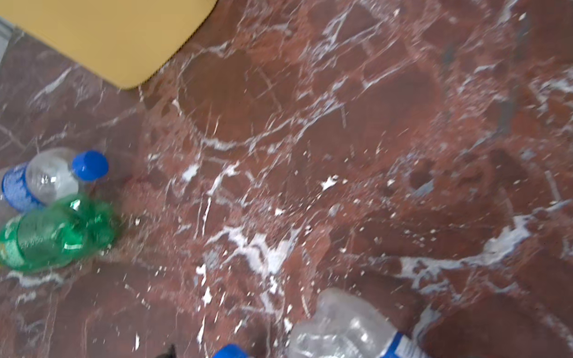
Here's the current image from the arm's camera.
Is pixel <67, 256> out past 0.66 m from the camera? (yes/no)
no
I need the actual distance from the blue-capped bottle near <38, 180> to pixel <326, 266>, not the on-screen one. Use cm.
around 32.8 cm
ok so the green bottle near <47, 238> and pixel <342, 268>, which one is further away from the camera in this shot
the green bottle near <47, 238>
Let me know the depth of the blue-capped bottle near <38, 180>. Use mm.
around 362 mm
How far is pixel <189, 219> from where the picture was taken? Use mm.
around 319 mm
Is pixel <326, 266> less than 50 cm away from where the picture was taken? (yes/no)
yes
